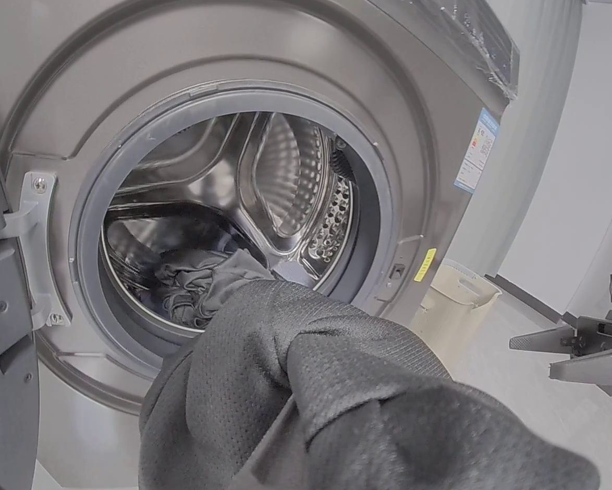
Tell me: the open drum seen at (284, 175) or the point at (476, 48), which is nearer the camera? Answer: point at (476, 48)
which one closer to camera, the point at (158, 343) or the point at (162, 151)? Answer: point at (158, 343)
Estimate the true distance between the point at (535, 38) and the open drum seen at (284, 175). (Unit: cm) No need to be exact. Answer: 178
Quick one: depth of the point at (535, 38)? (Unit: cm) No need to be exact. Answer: 99
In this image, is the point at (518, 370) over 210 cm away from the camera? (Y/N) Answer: N.
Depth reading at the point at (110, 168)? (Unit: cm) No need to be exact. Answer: 15
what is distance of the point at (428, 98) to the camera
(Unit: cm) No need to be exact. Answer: 24
